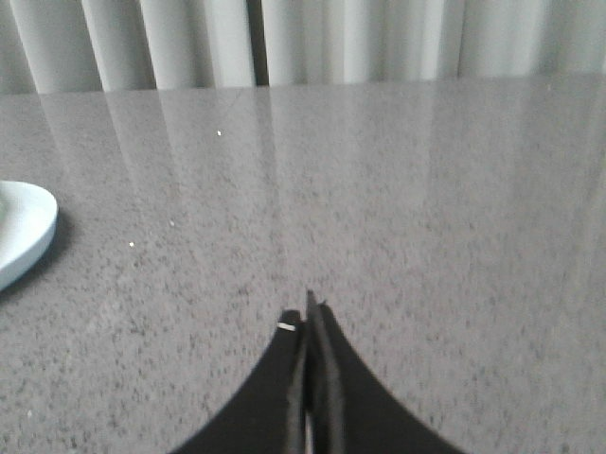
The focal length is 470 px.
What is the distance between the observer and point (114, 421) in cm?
21.1

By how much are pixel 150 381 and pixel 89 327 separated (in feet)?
0.200

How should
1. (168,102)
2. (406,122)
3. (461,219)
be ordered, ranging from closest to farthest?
(461,219)
(406,122)
(168,102)

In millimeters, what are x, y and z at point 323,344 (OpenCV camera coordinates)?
(5, 25, 92)

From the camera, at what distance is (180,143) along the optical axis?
0.516 m

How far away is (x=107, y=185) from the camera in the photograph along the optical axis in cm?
42.8

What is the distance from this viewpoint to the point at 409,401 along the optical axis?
0.211 metres

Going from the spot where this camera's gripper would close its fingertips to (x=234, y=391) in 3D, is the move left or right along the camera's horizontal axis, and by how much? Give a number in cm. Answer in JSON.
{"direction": "left", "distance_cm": 3.4}

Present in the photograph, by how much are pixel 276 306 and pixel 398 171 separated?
0.668 ft

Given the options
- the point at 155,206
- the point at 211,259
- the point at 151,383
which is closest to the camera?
the point at 151,383

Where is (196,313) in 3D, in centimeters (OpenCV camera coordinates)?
(-6.0, 5.6, 26.9)

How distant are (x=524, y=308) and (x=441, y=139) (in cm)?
25.8

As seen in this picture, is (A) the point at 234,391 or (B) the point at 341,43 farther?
(B) the point at 341,43

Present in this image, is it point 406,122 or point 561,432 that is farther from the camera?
point 406,122

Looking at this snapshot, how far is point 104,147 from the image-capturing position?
517 millimetres

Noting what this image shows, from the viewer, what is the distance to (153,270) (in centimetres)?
31.0

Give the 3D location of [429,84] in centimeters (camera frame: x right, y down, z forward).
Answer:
(18.3, -18.6, 66.1)

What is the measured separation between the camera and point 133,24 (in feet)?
2.311

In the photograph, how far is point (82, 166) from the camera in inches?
18.57

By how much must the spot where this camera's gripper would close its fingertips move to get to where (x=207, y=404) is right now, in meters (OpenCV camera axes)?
(-0.045, 0.055, 0.099)

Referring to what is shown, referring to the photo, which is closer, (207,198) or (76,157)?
(207,198)

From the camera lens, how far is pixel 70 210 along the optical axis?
39.1cm

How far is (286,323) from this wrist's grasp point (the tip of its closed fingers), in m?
0.015

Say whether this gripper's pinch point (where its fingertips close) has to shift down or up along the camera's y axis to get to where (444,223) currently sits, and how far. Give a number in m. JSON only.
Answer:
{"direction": "up", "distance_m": 0.026}

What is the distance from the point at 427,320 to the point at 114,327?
174 millimetres

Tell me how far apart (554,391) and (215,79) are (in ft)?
2.123

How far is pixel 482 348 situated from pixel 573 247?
120mm
